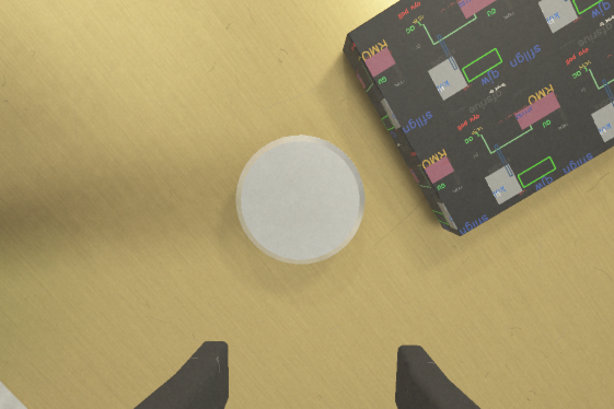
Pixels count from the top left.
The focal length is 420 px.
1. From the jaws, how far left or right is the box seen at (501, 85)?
Right 11.6 cm
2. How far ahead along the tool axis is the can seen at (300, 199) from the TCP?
15.2 cm
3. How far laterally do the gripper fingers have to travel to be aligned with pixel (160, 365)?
Left 12.0 cm
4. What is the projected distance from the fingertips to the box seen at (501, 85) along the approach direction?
15.0 cm
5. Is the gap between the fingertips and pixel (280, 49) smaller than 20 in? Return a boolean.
True
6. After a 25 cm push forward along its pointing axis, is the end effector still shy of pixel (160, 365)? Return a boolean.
False
